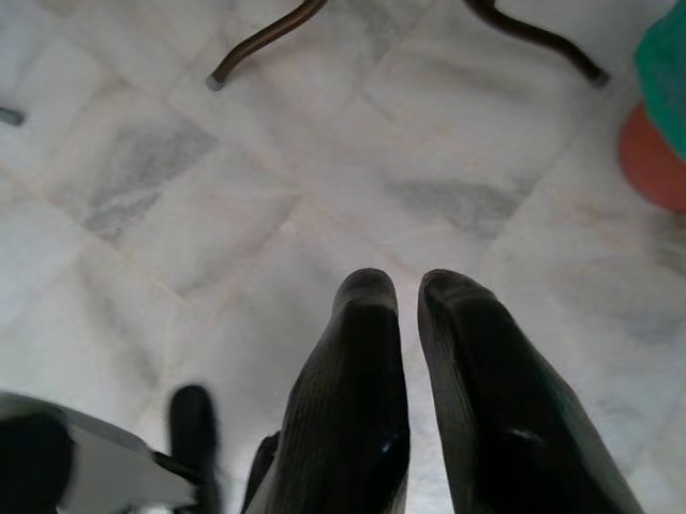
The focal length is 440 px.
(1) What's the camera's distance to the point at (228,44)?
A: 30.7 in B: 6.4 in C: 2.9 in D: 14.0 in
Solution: A
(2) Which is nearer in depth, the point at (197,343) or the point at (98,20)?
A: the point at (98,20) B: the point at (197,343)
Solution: B
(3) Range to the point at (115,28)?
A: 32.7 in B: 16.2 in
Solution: A
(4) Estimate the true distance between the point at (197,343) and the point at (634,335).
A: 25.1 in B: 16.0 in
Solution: A
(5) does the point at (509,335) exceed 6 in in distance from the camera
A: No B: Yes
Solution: A
